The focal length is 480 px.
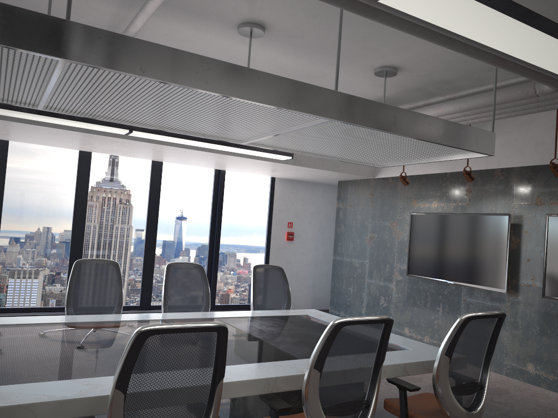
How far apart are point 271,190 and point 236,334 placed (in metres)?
5.76

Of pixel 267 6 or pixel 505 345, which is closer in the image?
pixel 267 6

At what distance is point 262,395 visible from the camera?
8.68 feet

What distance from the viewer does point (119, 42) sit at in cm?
244

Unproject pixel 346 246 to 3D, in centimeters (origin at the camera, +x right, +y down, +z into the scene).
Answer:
(120, 67, 860)

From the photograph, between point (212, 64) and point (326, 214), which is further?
point (326, 214)

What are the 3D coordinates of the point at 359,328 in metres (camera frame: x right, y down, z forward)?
(0.41, 0.61, 2.48)

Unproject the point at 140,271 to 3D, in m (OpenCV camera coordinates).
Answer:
(-2.30, 1.04, 8.06)

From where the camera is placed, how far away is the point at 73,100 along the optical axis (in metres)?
3.23

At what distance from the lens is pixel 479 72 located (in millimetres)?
5056

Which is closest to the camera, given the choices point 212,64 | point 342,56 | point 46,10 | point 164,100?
point 212,64

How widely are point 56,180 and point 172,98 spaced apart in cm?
521

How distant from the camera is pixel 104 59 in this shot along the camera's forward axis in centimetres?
241

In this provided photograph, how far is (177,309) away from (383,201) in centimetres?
437

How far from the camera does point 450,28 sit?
6.63ft

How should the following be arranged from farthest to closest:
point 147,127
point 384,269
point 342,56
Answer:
point 384,269 > point 342,56 > point 147,127

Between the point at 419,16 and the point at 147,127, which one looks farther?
the point at 147,127

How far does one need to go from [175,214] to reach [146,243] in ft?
2.24

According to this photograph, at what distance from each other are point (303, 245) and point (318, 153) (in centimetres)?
515

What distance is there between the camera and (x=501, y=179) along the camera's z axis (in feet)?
20.0

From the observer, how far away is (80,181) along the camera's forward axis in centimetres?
756

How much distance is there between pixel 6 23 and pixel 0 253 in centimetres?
578

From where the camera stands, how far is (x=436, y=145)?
12.5 feet
